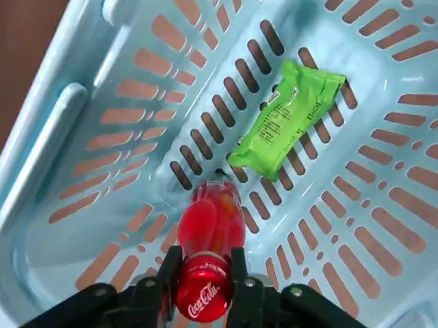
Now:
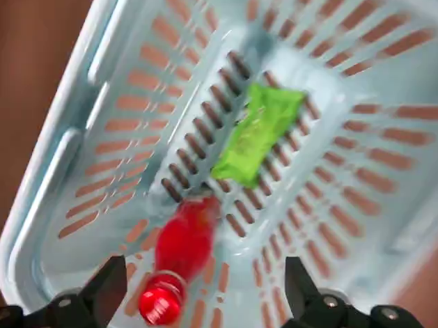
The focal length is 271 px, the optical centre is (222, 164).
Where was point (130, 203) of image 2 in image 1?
[134, 186]
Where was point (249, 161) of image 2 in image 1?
[274, 149]
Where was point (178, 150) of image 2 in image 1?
[192, 131]
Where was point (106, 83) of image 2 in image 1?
[124, 27]
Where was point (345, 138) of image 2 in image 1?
[389, 132]
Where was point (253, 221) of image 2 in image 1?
[268, 216]
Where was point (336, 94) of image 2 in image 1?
[381, 80]
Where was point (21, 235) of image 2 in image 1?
[1, 216]
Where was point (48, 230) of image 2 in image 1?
[37, 212]
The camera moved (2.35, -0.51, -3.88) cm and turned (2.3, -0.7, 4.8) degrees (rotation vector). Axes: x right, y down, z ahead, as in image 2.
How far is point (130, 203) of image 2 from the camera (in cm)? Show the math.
Match in image 1: (134, 186)
Lens distortion: small
Corrected for the turn = (134, 186) rotated by (-2.3, 0.7, -4.8) degrees = (140, 204)
Shift in x = 140 − 130 = 10 px
Pixels from centre = 140 − 222 = -82 px
Depth = (focal length × move right − pixels from centre × move ahead) / shift = (271 × 2.35 − (-82) × (-3.88)) / 10 = (636.85 − 318.16) / 10 = 318.69 / 10 = 31.9 cm
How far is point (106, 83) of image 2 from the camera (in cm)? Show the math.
Match in image 1: (124, 27)
Lens distortion: small
Corrected for the turn = (124, 27) rotated by (-2.3, 0.7, -4.8) degrees = (119, 49)
Shift in y = 49 − 83 = -34 px
Pixels from centre = 49 − 164 = -115 px
Depth = (focal length × move down − pixels from centre × move ahead) / shift = (271 × (-0.51) − (-115) × (-3.88)) / (-34) = (-138.21 − 446.2) / (-34) = -584.41 / (-34) = 17.2 cm
